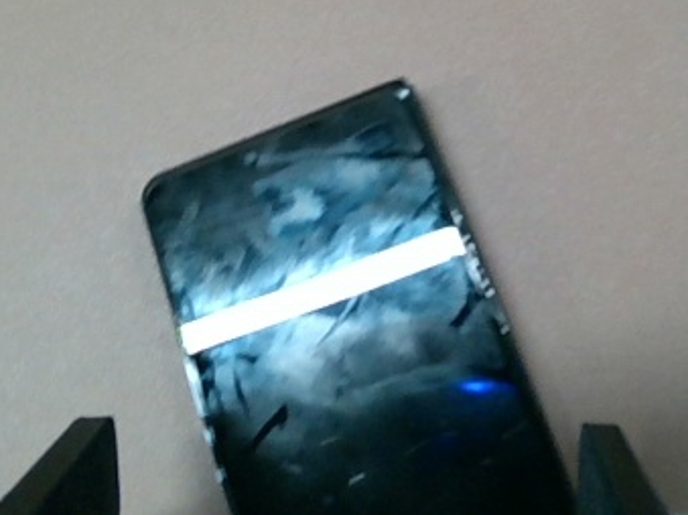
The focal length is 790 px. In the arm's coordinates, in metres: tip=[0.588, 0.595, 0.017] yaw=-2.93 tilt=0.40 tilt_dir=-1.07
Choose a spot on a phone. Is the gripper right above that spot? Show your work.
Phone: at (394, 479)
Spot straight below the gripper: (365, 437)
Offset right in the picture ≈ 0.006 m
Offset up in the picture ≈ -0.009 m
Picture right, in the arm's axes = (cos(yaw), sin(yaw)) = (cos(-2.93), sin(-2.93)) = (-0.978, -0.210)
Picture up, in the arm's axes = (-sin(yaw), cos(yaw)) = (0.210, -0.978)
Move = offset right · picture right + offset up · picture up = 0.006 · (-0.978, -0.210) + (-0.009) · (0.210, -0.978) = (-0.008, 0.008) m
Goal = tip + move = (0.588, 0.595) + (-0.008, 0.008) = (0.580, 0.603) m
Length of the move = √((-0.008)² + 0.008²) = 0.011 m
Lined up (within 0.02 m)? 0.011 < 0.02, so yes
